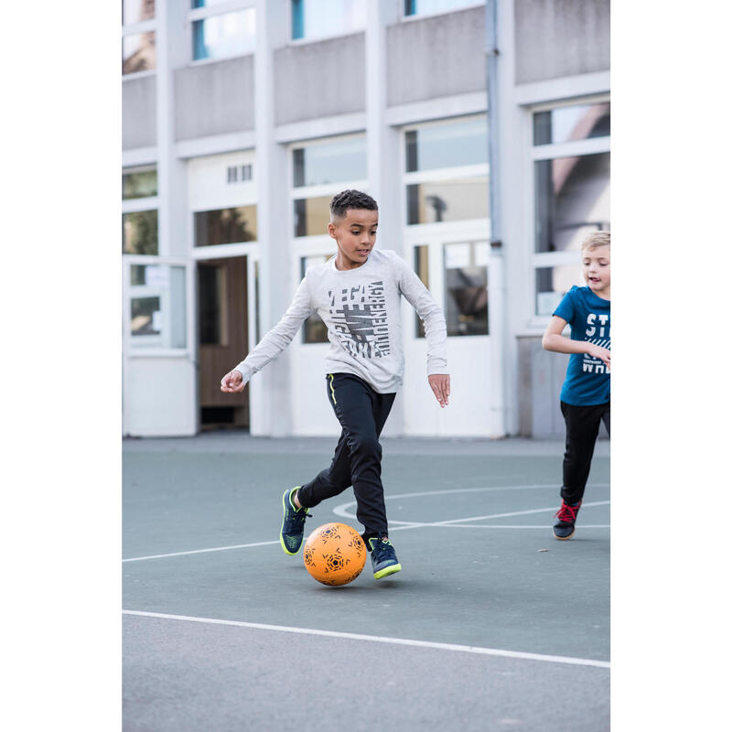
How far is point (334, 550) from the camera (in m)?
5.770
